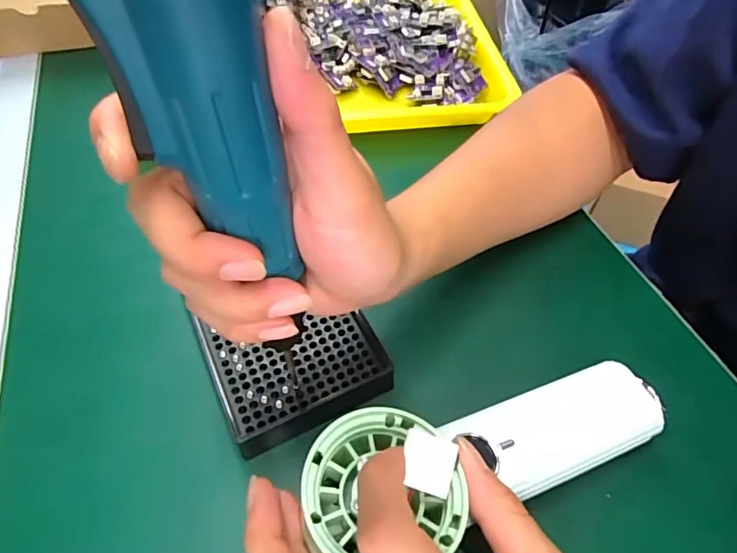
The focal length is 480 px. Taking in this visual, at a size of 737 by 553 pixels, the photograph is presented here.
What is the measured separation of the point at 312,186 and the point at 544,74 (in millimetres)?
1431

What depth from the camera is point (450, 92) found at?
0.428 metres

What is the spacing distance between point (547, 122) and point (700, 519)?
22.4 cm

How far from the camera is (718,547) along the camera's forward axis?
23.1 centimetres

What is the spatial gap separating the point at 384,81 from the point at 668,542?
0.385 metres

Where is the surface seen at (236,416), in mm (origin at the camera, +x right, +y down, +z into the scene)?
(-69, 73, 251)

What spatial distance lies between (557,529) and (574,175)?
203mm

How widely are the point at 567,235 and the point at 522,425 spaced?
154 millimetres

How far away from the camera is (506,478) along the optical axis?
0.686 feet

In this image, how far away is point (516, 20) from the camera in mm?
1429

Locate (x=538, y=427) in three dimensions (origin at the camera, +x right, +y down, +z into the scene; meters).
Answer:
(0.078, 0.070, 0.229)

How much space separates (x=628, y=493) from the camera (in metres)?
0.242

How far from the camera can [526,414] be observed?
0.762 feet

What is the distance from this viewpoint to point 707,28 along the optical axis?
0.240 m

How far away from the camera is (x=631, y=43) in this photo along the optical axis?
0.959ft

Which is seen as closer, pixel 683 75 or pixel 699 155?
pixel 683 75

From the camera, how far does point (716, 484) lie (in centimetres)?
24.6

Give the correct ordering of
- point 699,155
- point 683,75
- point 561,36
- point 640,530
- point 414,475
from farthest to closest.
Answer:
point 561,36 → point 699,155 → point 683,75 → point 640,530 → point 414,475

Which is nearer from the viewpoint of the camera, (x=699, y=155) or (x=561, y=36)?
(x=699, y=155)

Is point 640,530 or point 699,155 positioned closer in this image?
point 640,530

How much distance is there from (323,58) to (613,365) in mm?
369

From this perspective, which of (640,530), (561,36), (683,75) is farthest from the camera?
(561,36)

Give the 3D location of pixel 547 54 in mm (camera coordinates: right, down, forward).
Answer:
(504, -628, 1381)
